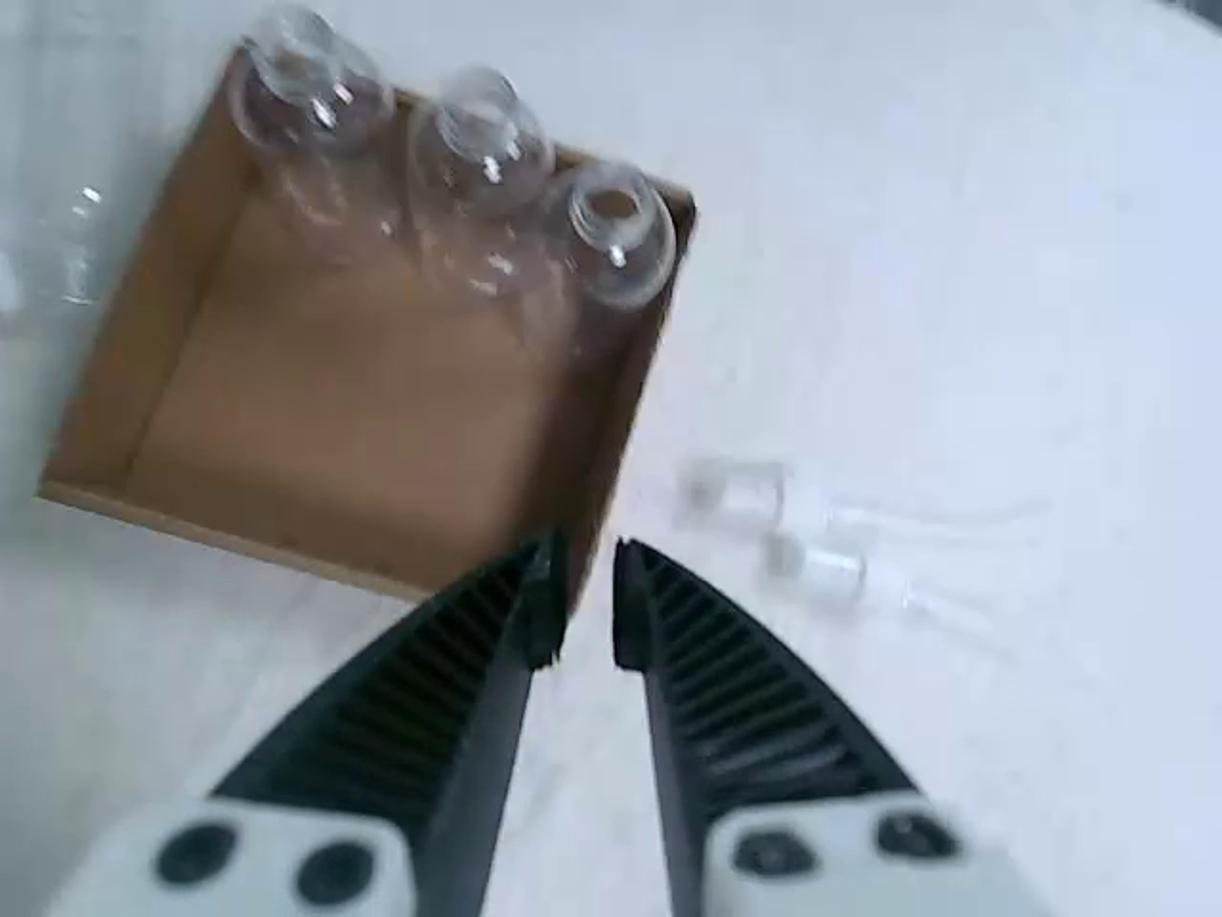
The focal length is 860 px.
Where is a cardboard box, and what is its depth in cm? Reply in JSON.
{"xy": [287, 409], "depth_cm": 30.4}
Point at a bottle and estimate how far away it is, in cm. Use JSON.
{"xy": [312, 104], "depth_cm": 24.7}
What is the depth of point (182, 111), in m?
0.319
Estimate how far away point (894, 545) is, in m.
0.325
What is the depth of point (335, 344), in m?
0.310
